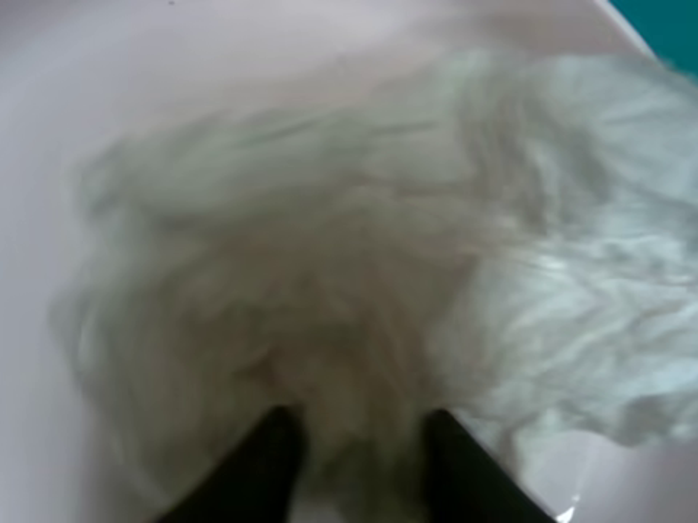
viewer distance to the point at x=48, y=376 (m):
0.108
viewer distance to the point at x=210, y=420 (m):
0.107
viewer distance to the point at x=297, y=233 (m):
0.105
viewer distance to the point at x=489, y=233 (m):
0.103
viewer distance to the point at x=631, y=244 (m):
0.101
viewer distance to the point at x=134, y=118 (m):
0.104
